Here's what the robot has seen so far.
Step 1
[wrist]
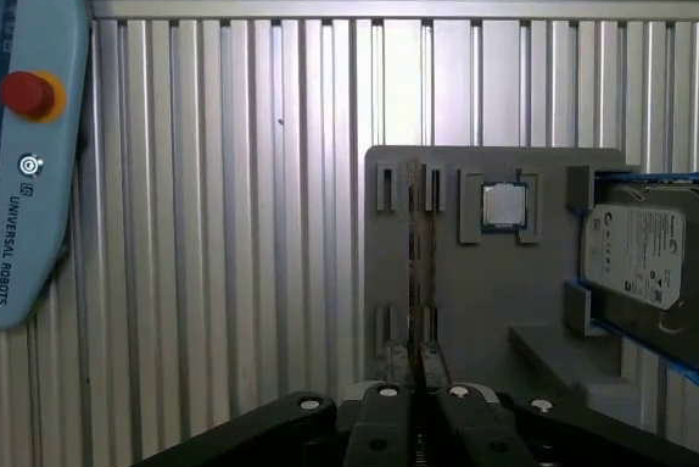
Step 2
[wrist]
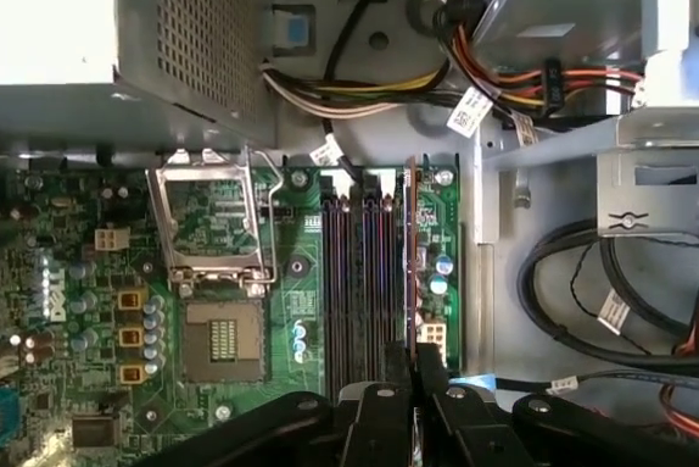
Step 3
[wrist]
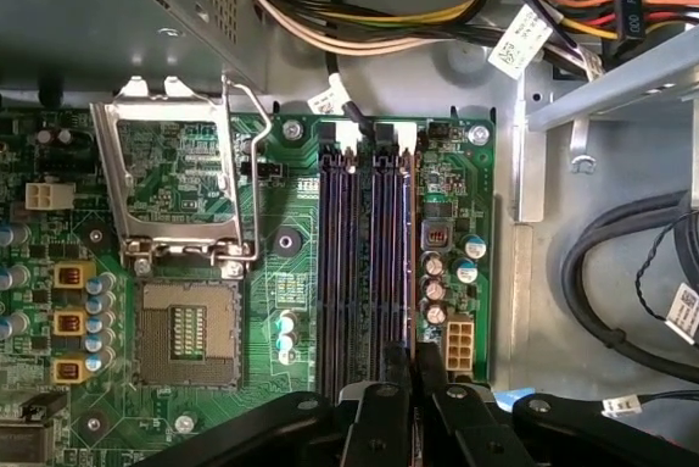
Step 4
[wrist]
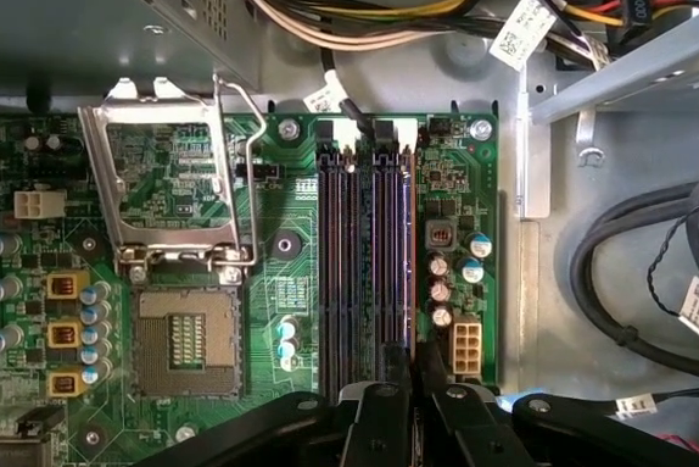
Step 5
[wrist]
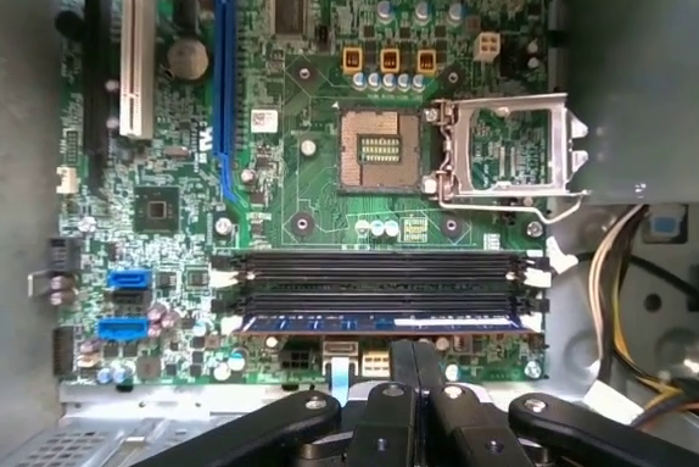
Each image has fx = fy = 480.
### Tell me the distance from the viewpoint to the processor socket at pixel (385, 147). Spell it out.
twenty-four centimetres

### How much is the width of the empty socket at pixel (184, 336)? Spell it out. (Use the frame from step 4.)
four centimetres

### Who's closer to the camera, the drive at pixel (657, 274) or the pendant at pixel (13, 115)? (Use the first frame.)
the drive

